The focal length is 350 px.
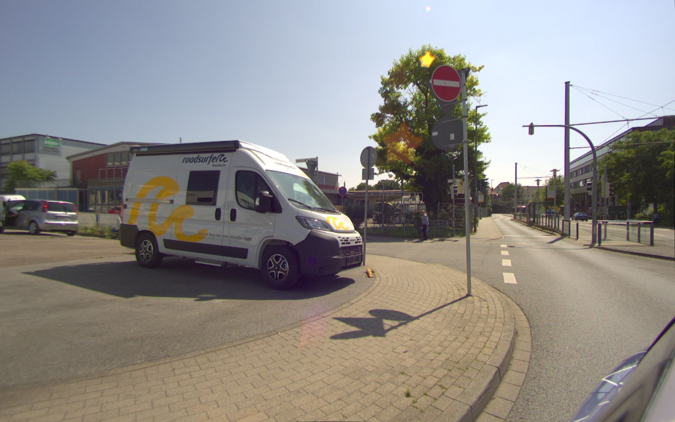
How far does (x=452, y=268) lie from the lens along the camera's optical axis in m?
8.90

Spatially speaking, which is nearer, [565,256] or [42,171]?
[565,256]

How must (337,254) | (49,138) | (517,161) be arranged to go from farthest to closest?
(517,161), (49,138), (337,254)

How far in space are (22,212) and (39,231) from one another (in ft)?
4.80

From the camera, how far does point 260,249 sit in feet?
19.9

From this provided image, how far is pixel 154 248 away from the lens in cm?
729

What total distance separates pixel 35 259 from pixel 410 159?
85.4ft

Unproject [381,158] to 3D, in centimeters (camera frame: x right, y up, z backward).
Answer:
(438, 420, -3118)

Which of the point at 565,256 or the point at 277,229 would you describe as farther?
the point at 565,256

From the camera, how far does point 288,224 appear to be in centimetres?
590

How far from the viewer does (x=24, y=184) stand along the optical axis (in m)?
42.0

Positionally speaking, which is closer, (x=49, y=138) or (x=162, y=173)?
(x=162, y=173)

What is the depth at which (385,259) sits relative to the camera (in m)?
11.3

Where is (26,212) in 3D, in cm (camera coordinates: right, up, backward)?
(-1321, -23, -1505)

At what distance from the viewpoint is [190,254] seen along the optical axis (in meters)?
6.89

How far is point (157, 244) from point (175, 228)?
668mm

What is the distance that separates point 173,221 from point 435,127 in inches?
214

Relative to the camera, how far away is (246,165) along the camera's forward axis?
6428 millimetres

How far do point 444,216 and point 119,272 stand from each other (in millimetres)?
19104

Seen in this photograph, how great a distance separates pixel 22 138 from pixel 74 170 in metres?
13.3

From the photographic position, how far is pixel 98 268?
7155 millimetres

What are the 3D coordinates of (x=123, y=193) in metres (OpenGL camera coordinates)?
(-4.71, 0.28, -7.85)

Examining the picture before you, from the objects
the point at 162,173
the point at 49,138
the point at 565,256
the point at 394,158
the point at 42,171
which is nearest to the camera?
the point at 162,173
